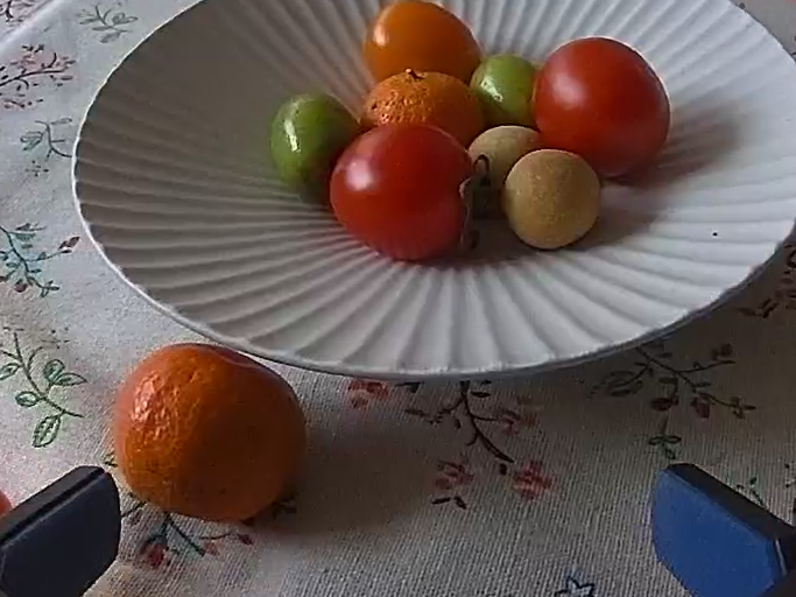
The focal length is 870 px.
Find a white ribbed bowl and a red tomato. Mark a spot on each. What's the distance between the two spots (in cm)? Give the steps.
White ribbed bowl: at (188, 209), depth ≈ 22.9 cm
Red tomato: at (394, 192), depth ≈ 21.6 cm
Difference in the image plane ≈ 5.5 cm
Depth difference = 22.9 − 21.6 = 1.3 cm
Distance = √(difference in the image plane² + depth difference²) = √(5.5² + 1.3²) = 5.7 cm
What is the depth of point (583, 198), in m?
0.21
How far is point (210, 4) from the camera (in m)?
0.29
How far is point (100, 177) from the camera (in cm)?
22.3
